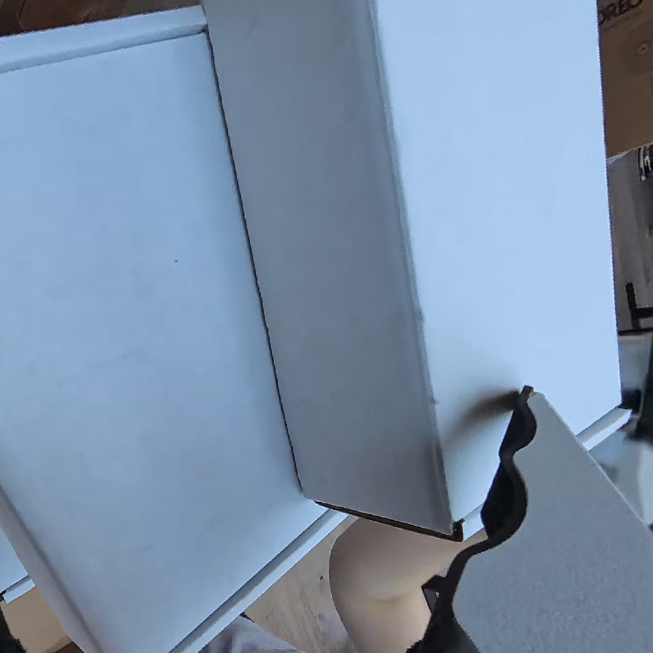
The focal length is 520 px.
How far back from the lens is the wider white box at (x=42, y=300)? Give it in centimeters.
Depth: 11.1 cm.
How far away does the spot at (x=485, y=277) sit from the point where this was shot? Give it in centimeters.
14.1 cm or so.
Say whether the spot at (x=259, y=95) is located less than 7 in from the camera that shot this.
Yes.
